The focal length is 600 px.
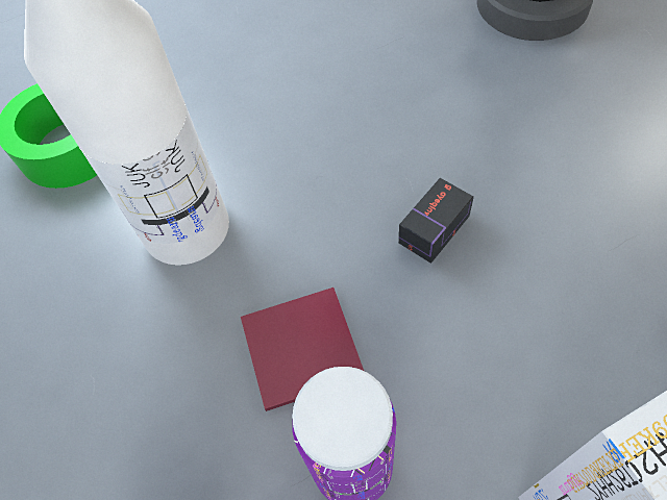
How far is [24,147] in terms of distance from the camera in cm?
60.9

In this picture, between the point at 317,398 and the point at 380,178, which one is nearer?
the point at 317,398

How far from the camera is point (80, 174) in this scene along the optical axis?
63.2cm

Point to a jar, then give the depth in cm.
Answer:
(346, 433), 34.0 cm

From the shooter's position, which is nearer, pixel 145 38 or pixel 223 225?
pixel 145 38

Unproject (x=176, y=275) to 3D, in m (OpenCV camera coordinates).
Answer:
(-0.150, 0.024, 0.577)

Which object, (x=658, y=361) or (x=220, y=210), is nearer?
(x=658, y=361)

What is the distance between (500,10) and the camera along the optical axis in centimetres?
69.1

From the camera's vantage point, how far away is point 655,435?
11.03 inches

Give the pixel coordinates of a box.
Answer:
[435, 220]

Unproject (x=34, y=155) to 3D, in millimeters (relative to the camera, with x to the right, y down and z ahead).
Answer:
(-299, -94, 603)

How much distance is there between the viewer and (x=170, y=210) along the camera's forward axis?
1.668ft

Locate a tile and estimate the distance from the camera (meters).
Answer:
(297, 345), 0.524 meters

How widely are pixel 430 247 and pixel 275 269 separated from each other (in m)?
0.148

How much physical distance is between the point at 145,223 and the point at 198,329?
10.7cm

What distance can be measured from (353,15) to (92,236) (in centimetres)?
41.4

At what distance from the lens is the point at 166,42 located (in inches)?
29.48

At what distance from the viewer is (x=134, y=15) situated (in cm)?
39.2

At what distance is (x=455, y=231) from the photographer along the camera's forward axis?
576 millimetres

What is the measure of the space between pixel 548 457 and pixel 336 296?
21.8 centimetres
